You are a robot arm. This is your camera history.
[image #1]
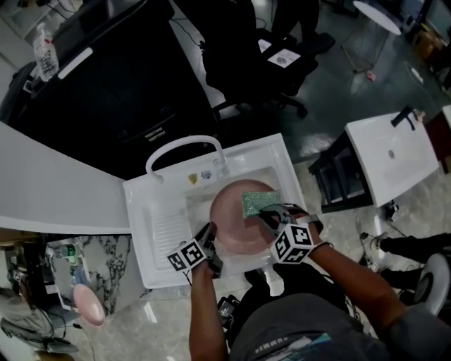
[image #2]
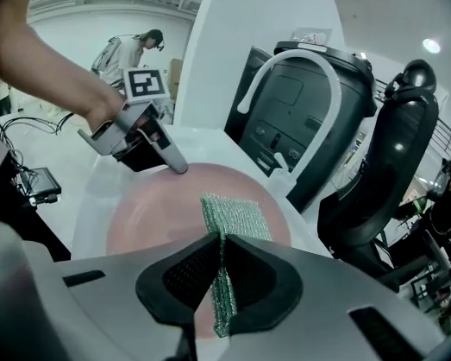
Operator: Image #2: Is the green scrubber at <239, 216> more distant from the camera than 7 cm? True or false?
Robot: True
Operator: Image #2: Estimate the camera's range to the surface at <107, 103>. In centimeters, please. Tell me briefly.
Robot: That's 12.9 cm.
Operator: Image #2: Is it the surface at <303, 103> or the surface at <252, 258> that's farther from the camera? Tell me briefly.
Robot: The surface at <303, 103> sits farther back.
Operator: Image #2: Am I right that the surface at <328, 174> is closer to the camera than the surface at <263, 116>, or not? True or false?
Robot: True
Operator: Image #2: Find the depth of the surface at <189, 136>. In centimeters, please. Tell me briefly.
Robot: Depth: 52.3 cm.
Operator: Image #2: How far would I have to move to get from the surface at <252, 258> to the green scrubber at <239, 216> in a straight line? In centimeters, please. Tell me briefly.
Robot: Close to 6.1 cm.
